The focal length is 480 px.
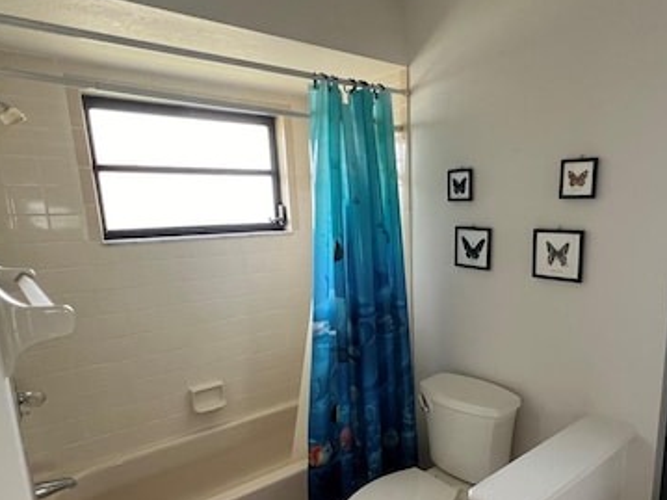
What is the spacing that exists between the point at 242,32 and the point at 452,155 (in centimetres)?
87

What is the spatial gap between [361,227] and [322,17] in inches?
31.0

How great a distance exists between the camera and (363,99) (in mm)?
2058

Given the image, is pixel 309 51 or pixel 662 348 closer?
pixel 662 348

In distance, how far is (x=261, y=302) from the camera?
9.04ft

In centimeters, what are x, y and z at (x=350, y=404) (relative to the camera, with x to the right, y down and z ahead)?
(9, 67, 204)

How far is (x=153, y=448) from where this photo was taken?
8.00 ft

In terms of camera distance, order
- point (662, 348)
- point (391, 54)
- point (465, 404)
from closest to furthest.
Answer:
point (662, 348), point (465, 404), point (391, 54)

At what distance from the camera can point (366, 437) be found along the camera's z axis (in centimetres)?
206

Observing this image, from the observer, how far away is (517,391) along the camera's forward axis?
5.75 feet

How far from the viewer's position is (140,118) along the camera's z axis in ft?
8.39

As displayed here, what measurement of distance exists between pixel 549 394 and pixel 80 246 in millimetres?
2039

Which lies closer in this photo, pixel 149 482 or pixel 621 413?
pixel 621 413

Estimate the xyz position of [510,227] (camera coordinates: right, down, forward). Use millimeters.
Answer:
(678, -83, 1748)

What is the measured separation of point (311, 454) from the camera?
1996 mm

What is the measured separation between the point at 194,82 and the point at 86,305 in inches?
44.4

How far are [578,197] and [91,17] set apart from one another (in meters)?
1.66

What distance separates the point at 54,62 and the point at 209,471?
1.93 m

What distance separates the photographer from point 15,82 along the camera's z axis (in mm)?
2244

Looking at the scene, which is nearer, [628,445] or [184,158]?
[628,445]

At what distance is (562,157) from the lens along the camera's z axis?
1545 mm

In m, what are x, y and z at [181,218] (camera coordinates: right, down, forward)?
(-0.70, -0.13, 2.62)

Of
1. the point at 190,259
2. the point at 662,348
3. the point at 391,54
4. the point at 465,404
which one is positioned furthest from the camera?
the point at 190,259
